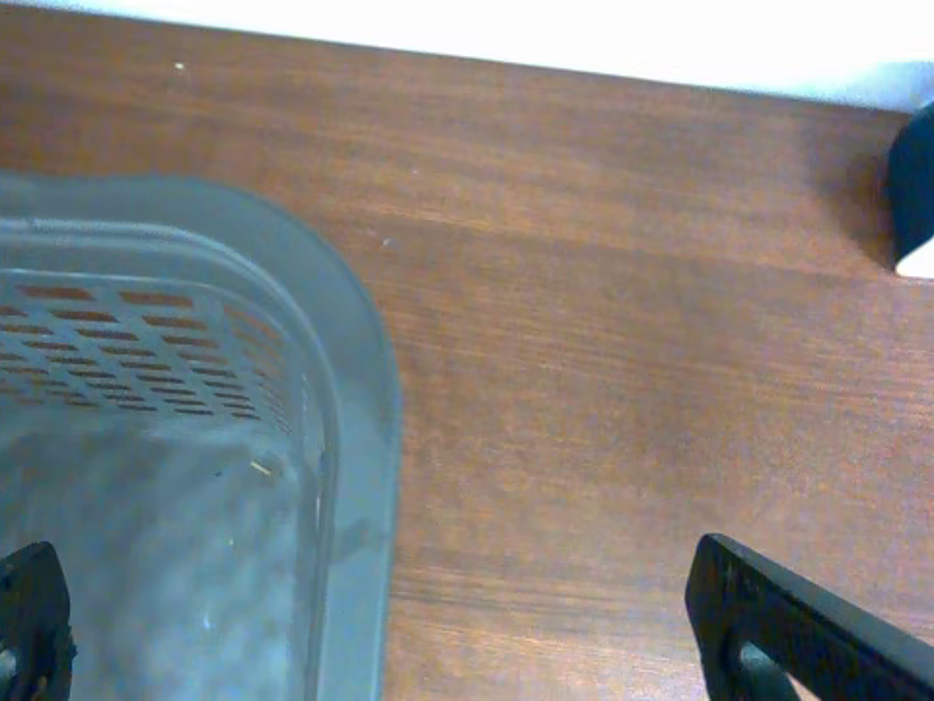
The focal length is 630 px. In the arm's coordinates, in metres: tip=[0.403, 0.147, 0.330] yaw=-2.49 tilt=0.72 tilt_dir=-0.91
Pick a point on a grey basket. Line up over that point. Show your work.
Grey basket: at (78, 368)
Where the gripper would land: (378, 556)
Gap right in the picture ≈ -0.157 m
Gap up in the picture ≈ 0.083 m
Picture right, in the arm's axes = (cos(yaw), sin(yaw)) = (cos(-2.49), sin(-2.49)) = (-0.795, -0.606)
Picture up, in the arm's axes = (-sin(yaw), cos(yaw)) = (0.606, -0.795)
Move = gap right × picture right + gap up × picture up = -0.157 × (-0.795, -0.606) + 0.083 × (0.606, -0.795) = (0.175, 0.029) m
New position = tip + move = (0.403, 0.147) + (0.175, 0.029) = (0.578, 0.176) m
Distance to move = √(0.175² + 0.029²) = 0.177 m
Lined up before the move (within 0.02 m)? 0.177 ≥ 0.02, so no
